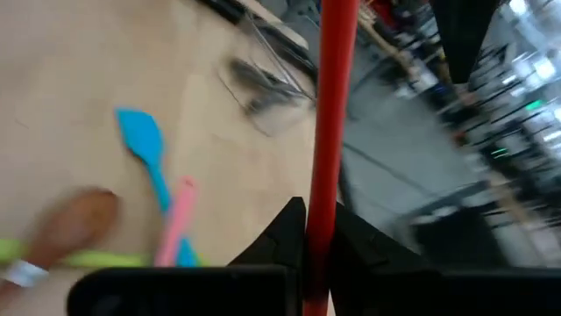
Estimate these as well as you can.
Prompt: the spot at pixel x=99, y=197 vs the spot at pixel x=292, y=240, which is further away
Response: The spot at pixel x=99, y=197

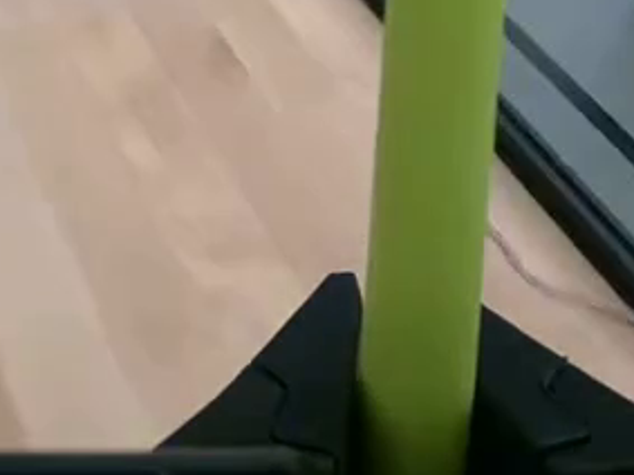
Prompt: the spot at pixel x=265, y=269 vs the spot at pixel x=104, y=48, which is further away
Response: The spot at pixel x=104, y=48

